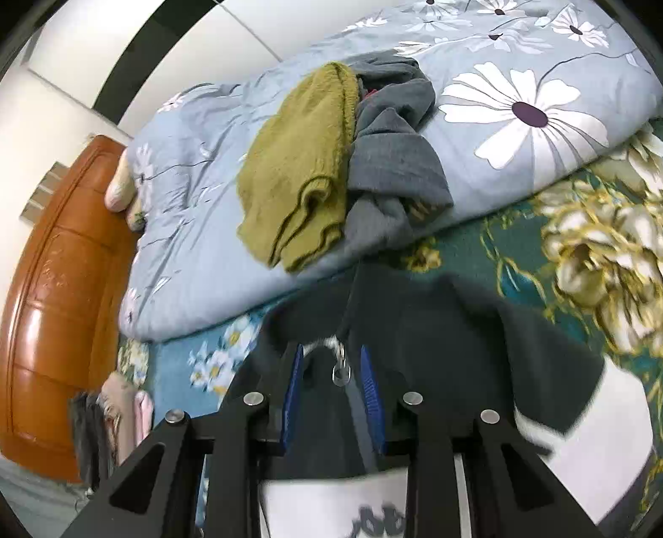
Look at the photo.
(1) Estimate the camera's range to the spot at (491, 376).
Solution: around 15.7 centimetres
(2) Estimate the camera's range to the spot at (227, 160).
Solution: around 62.2 centimetres
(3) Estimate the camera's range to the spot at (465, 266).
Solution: around 22.6 centimetres
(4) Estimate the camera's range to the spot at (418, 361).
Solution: around 20.1 centimetres
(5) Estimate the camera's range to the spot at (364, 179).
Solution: around 21.9 centimetres
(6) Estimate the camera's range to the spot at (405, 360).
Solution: around 20.8 centimetres
